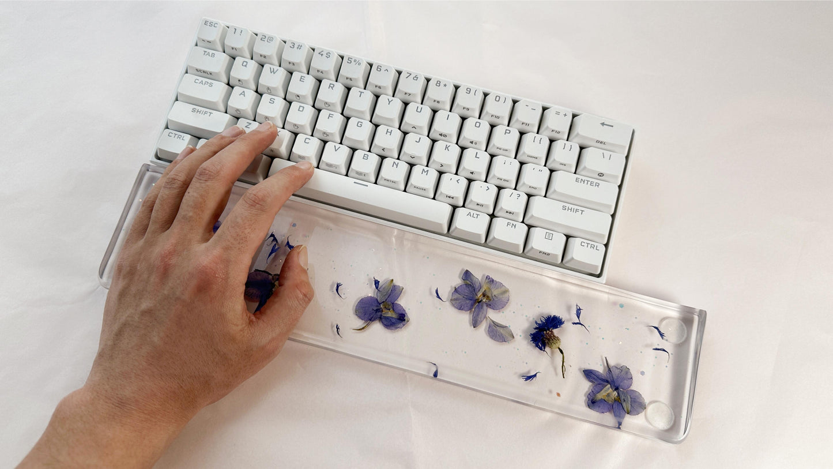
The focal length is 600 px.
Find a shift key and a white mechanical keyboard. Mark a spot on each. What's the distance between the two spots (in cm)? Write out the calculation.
Shift key: pixel (568, 219), depth ≈ 36.7 cm
White mechanical keyboard: pixel (411, 145), depth ≈ 37.4 cm
Offset across the image ≈ 10.7 cm
Depth offset = 37.4 − 36.7 = 0.7 cm
Straight-line distance = √(offset across the image² + depth offset²) = √(10.7² + 0.7²) = 10.7 cm
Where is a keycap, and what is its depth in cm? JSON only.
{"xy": [374, 200], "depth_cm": 37.0}
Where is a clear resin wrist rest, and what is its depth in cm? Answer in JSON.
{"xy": [486, 294], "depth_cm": 37.8}
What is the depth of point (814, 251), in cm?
41.2
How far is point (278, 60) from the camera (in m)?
0.39
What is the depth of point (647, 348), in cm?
37.6
